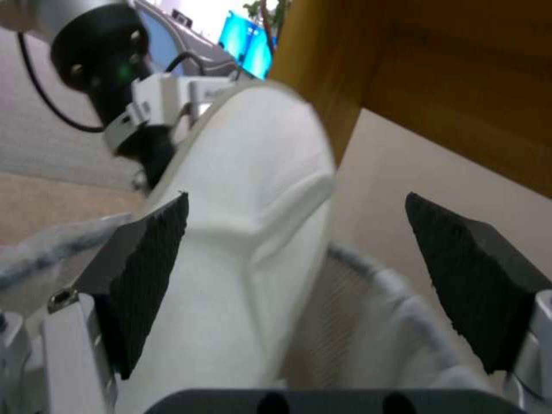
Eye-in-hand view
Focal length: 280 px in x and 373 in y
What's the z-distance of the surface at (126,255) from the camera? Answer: about 80 mm
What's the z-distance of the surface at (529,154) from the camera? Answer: about 582 mm
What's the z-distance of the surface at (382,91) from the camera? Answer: about 756 mm
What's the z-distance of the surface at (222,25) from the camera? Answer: about 4357 mm
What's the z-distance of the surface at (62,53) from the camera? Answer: about 170 mm
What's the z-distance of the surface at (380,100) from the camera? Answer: about 759 mm
